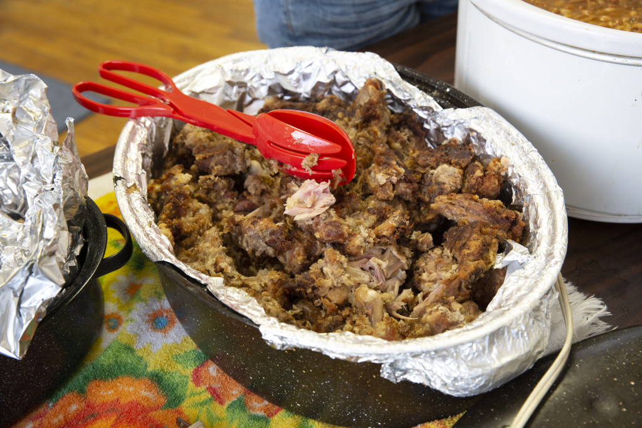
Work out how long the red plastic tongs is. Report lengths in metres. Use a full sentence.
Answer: A ruler laid along the red plastic tongs would read about 0.254 meters.
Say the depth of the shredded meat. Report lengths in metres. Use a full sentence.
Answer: From the lens, the shredded meat is about 0.595 meters away.
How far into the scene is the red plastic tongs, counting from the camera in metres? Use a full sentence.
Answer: In camera coordinates, the red plastic tongs has a depth of 0.655 meters.
